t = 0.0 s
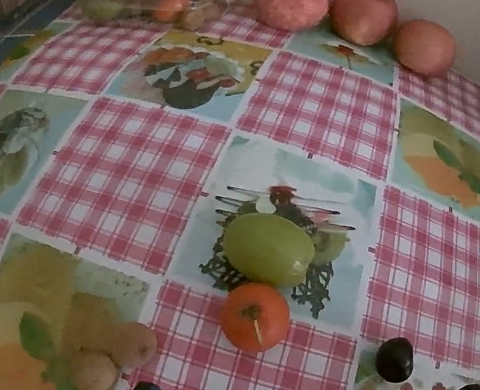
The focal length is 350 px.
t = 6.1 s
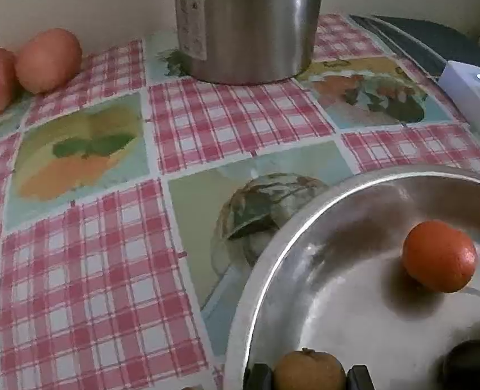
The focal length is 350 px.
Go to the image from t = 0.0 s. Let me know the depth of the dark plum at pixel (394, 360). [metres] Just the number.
0.162

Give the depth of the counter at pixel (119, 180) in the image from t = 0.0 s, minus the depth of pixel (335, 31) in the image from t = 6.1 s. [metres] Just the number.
-0.139

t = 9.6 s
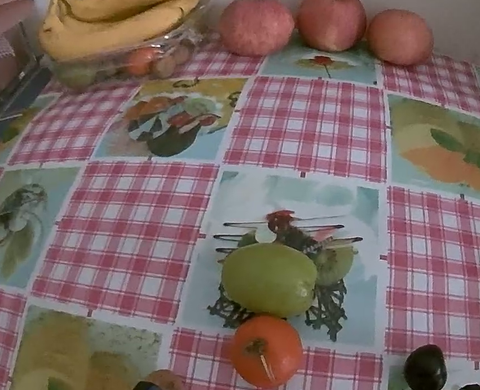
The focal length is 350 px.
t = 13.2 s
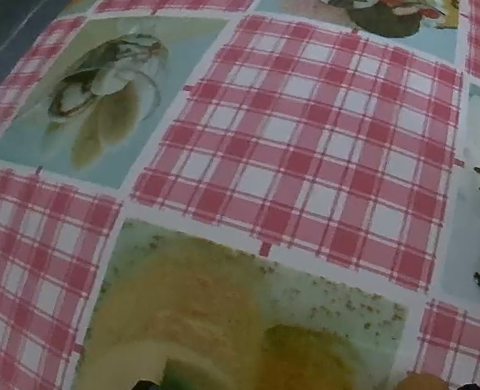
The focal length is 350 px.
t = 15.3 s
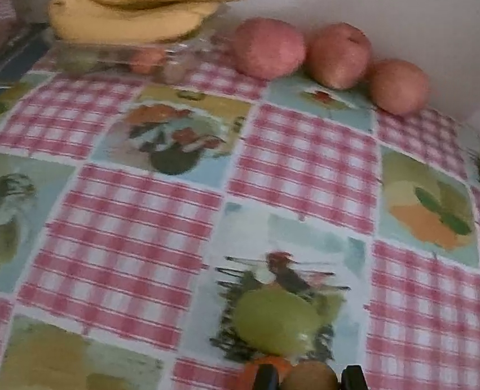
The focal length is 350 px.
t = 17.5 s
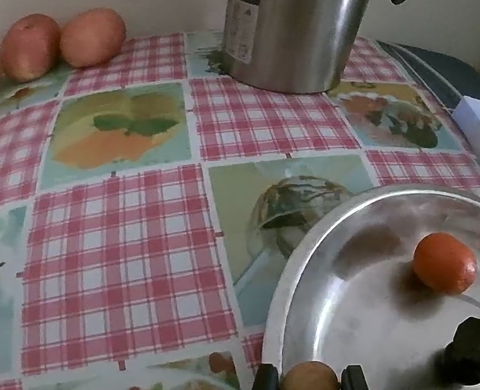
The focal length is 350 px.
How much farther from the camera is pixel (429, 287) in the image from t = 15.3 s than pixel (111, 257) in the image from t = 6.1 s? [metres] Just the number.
0.058

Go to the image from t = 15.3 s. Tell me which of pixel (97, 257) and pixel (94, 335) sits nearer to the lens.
pixel (94, 335)

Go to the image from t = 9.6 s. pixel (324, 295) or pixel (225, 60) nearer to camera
pixel (324, 295)

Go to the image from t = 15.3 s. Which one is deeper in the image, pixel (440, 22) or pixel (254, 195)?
pixel (440, 22)

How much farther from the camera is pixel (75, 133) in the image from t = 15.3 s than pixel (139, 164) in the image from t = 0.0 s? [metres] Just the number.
0.050

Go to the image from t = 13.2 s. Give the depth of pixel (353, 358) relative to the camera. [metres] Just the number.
0.102

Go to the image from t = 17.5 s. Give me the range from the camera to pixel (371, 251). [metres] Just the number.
0.189

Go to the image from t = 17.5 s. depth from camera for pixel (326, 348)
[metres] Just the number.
0.156

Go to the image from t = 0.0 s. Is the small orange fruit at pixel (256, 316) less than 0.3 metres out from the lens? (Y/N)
Y

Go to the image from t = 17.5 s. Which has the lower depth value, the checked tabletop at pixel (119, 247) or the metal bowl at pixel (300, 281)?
metal bowl

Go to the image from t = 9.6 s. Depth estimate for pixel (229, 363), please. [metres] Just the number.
0.175

